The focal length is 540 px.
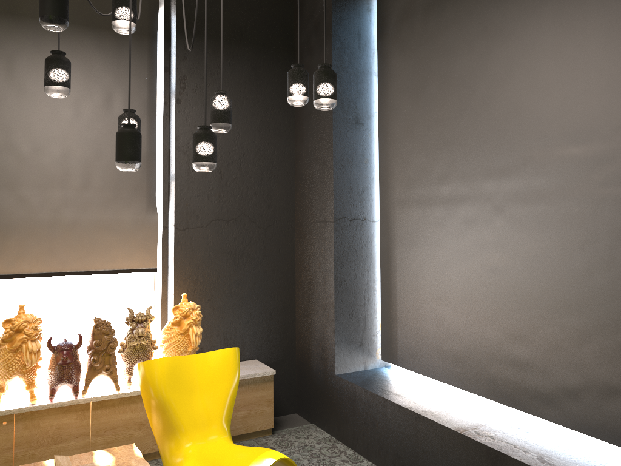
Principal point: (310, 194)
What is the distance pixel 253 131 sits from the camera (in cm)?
477

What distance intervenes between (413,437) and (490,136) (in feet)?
6.50

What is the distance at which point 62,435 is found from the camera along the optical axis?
3556mm

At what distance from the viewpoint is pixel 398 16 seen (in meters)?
4.33

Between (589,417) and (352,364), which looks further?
(352,364)

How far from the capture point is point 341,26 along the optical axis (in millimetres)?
4456

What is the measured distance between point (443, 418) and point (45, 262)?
3.08m

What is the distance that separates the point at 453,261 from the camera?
3715mm

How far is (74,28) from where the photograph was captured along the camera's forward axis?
431 centimetres

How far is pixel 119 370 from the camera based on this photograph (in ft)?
13.7

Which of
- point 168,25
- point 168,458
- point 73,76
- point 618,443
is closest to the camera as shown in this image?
point 618,443

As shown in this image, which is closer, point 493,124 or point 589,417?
point 589,417

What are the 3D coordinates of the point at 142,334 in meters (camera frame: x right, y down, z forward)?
(-1.18, 0.98, 3.76)

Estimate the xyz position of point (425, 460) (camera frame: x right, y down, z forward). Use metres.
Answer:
(0.71, 1.63, 3.29)

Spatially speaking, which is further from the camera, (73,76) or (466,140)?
(73,76)

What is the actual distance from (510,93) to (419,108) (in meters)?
0.86

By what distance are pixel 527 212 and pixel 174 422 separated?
2.43 meters

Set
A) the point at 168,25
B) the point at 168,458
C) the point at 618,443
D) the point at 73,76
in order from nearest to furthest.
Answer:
the point at 618,443 < the point at 168,458 < the point at 73,76 < the point at 168,25

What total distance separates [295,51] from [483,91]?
2053 mm

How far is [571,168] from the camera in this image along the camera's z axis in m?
2.94

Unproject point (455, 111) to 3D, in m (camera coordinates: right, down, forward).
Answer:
(1.01, -0.57, 3.74)

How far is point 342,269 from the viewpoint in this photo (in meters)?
4.33

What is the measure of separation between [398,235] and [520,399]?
1.50 metres
